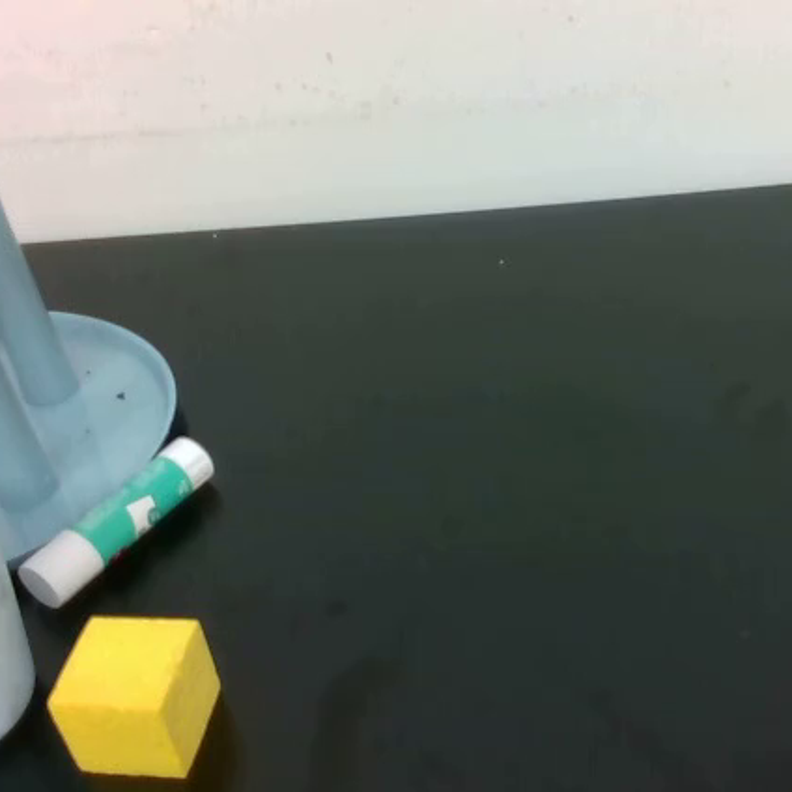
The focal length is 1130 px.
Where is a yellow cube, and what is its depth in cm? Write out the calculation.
Pixel: (137, 695)
Edges: (51, 693), (217, 701)
Size in the image = √((217 - 51)² + (701 - 693)²) = 166 px
Actual size ≈ 4.3 cm
Depth = focal length × actual size / size in the image = 1130 × 4.3 / 166 = 29.3 cm
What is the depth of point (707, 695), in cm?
31.0
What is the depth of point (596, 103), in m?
0.496
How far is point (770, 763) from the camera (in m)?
0.294
